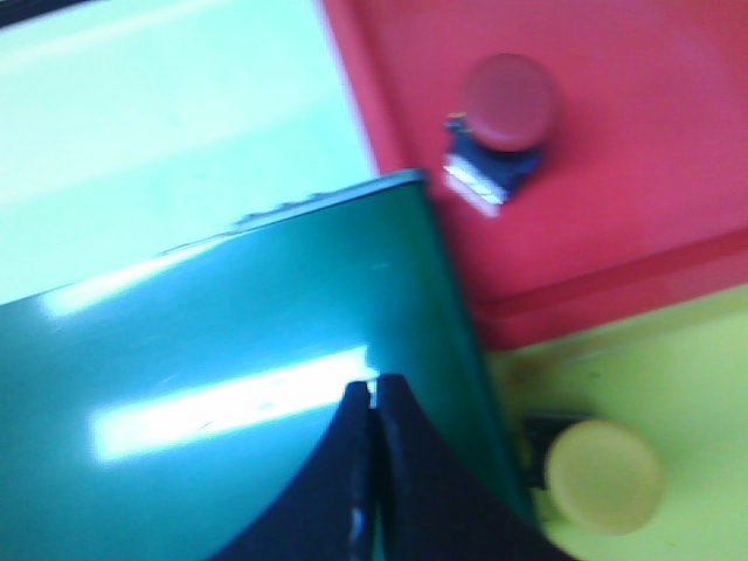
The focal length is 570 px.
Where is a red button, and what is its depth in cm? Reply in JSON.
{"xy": [510, 99], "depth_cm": 22.0}
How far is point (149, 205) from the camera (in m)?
0.31
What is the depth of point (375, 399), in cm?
10.5
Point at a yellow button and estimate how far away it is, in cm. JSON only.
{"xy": [603, 473], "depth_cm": 19.7}
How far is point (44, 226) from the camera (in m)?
0.31
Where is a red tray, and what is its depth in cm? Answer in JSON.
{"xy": [629, 222], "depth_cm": 28.3}
